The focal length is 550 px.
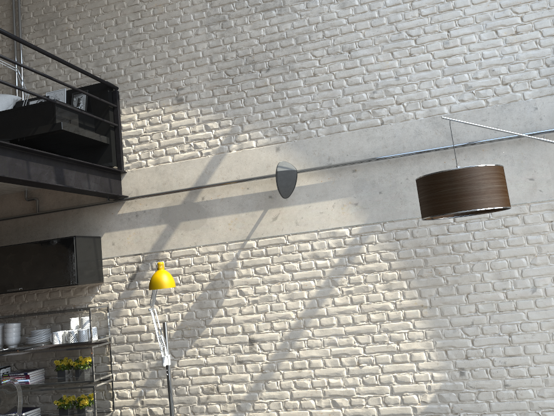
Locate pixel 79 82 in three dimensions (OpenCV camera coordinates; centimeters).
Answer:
(-195, -124, 538)

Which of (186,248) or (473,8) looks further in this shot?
(186,248)

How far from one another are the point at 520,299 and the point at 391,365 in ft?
3.58

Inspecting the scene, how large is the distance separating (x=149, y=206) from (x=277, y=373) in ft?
6.07

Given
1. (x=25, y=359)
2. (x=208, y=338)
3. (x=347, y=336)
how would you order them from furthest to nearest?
(x=25, y=359) → (x=208, y=338) → (x=347, y=336)

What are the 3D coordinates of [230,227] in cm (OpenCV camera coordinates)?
(-41, 17, 483)

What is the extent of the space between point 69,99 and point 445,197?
12.1 feet

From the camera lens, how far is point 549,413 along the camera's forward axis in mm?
4048

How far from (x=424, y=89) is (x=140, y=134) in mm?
2596

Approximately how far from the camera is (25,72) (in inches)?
219

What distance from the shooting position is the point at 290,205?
4.69 meters

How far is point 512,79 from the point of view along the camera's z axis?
168 inches

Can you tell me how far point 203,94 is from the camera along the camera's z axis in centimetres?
499

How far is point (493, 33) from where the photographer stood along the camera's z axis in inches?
170

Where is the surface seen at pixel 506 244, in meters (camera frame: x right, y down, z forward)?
(1.73, 0.27, 4.20)

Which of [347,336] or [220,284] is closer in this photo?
[347,336]

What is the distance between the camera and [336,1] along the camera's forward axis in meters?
4.71

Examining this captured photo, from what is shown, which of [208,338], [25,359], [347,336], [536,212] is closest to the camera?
[536,212]

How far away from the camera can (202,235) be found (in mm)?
4892

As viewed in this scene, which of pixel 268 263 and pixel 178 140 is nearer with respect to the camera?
pixel 268 263

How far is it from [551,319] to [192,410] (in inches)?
116

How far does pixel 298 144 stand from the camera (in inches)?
185

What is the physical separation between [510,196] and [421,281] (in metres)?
0.93
